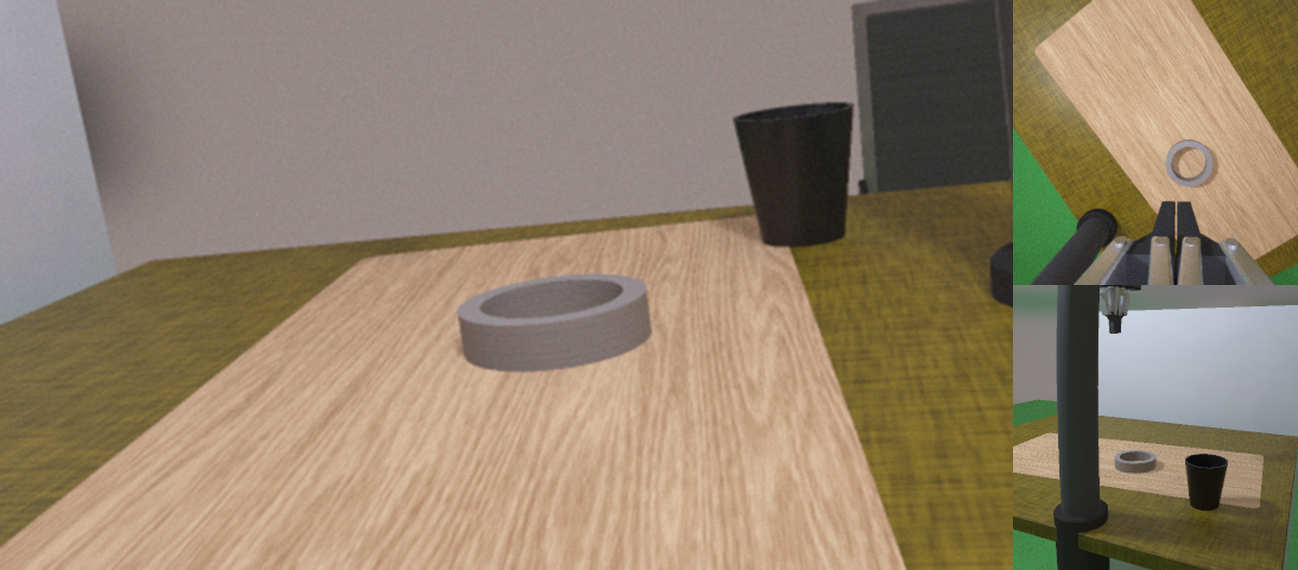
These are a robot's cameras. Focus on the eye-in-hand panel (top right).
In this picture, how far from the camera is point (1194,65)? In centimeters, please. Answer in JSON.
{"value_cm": 38.8}

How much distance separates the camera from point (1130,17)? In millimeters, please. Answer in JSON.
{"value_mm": 391}

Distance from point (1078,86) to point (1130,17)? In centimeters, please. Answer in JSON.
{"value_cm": 17.9}

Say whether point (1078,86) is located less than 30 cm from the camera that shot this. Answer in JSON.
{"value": false}

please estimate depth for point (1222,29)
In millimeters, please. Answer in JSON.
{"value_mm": 372}

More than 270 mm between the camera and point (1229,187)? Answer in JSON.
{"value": true}

